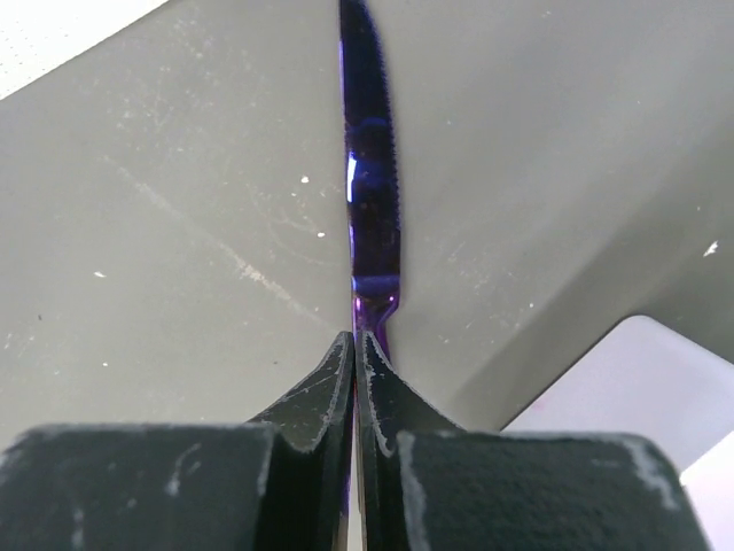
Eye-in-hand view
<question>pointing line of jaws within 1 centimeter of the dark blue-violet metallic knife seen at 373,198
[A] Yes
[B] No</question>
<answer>[B] No</answer>
